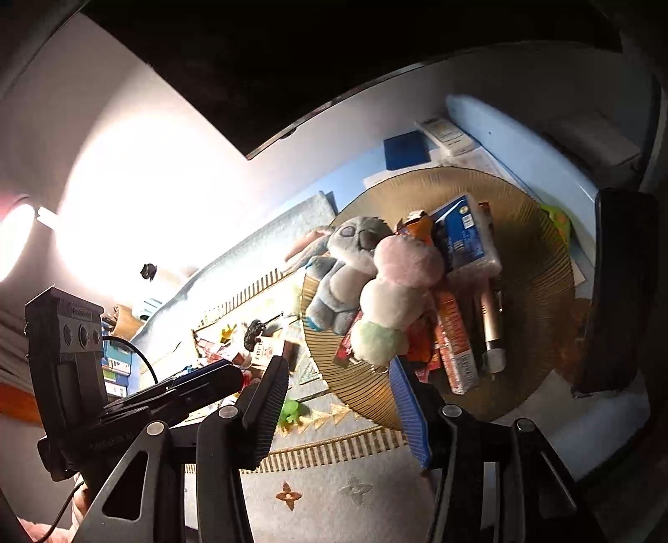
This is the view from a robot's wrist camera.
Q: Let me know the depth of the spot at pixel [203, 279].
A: Approx. 0.48 m.
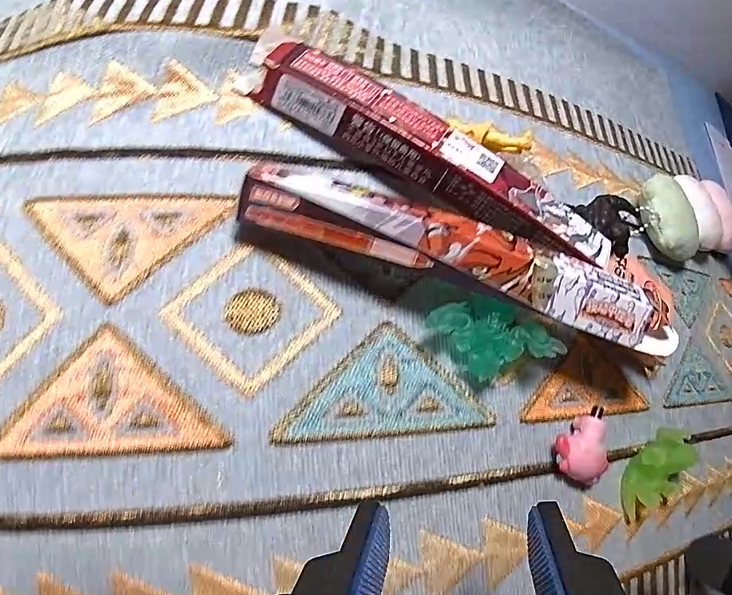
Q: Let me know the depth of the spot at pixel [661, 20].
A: Approx. 0.34 m.
